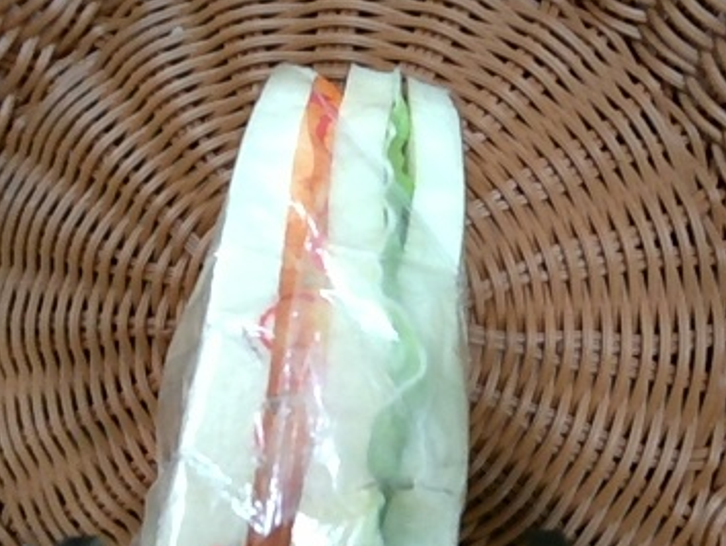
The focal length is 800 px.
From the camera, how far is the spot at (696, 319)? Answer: Approximately 207 millimeters.
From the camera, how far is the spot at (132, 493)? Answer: Approximately 227 millimeters.
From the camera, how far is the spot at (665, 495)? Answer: Approximately 206 millimeters.
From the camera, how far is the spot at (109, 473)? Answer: Approximately 227 millimeters.
